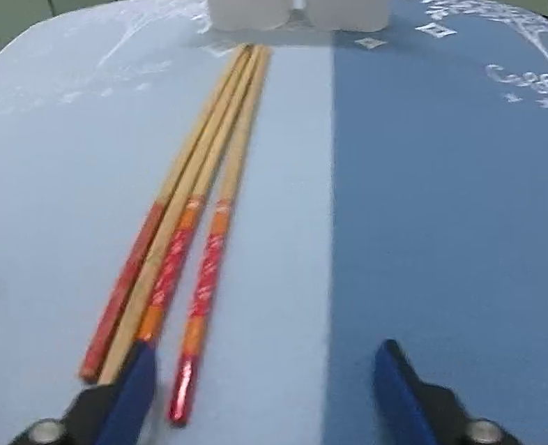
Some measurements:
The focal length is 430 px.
Input: Is it the case that the spot at <401, 209> lies farther from the camera than the spot at <333, 323>?
Output: yep
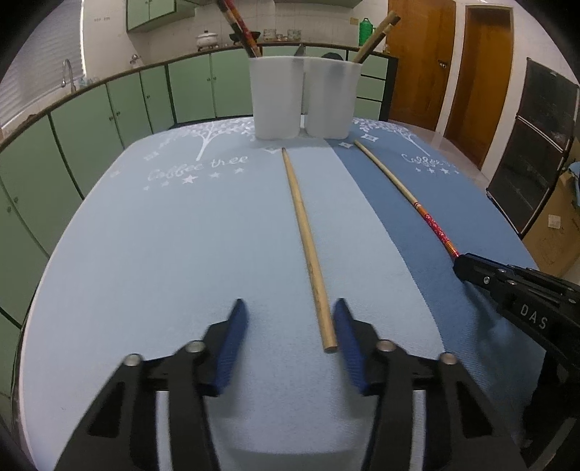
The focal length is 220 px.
Input: Is it the case that the spot at <294, 115> lies farther from the camera than the spot at <458, 216>?
Output: yep
